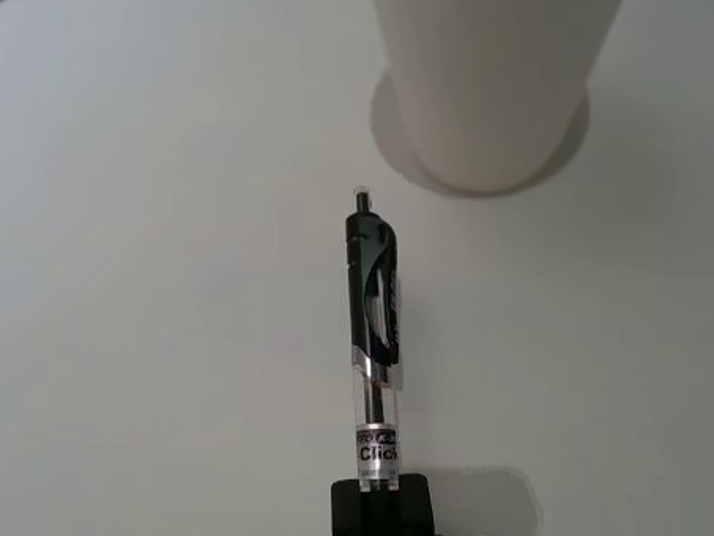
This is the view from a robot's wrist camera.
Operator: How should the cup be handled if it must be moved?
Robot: It should be grasped gently around its sides and kept upright in case it contains liquid.
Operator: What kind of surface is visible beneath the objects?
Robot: The objects are over a plain, smooth, whitish surface.
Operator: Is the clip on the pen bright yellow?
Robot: No, it is black.
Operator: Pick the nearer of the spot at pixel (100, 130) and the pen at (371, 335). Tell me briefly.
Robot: The pen at (371, 335) is closest.
